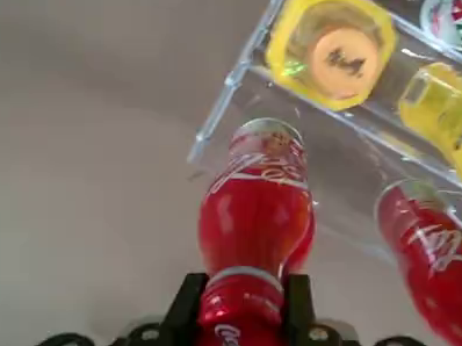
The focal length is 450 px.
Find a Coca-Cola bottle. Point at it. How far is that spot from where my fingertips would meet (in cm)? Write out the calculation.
Where the fingertips would meet: pixel (248, 297), depth ≈ 15.6 cm
Coca-Cola bottle: pixel (255, 216), depth ≈ 16.8 cm
Forward = object depth - fingertip depth = 16.8 - 15.6 = 1.2 cm
Right of the fingertips ≈ 0.2 cm
Down from the fingertips ≈ -2.7 cm
Distance = √(forward² + right² + down²) = √(1.2² + 0.2² + (-2.7)²) = 3.0 cm
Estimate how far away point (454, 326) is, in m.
0.219
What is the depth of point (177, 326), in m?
0.115
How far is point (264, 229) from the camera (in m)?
0.164
